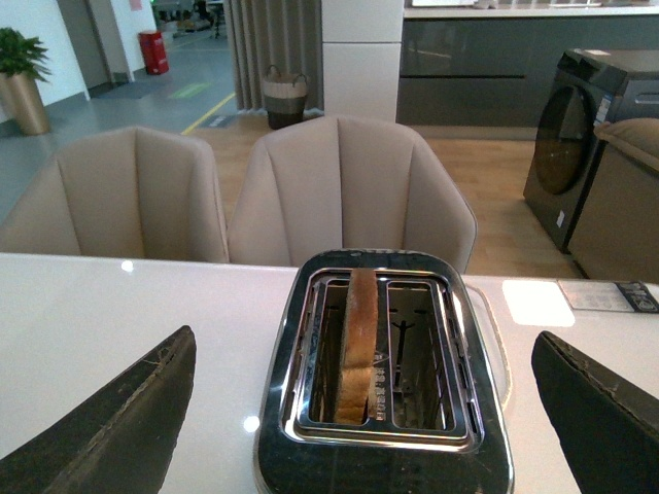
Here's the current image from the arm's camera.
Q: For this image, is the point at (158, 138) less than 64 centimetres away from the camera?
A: No.
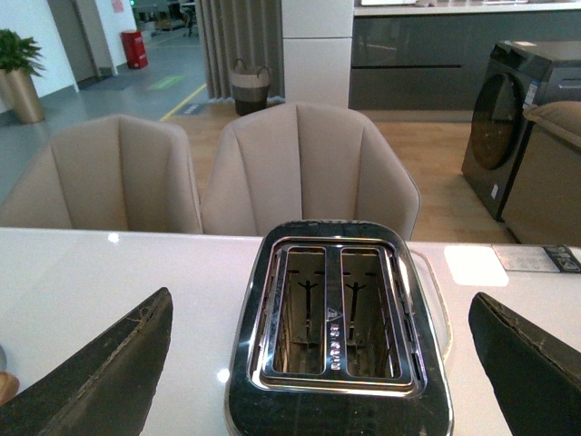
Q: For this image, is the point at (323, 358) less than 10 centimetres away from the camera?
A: No.
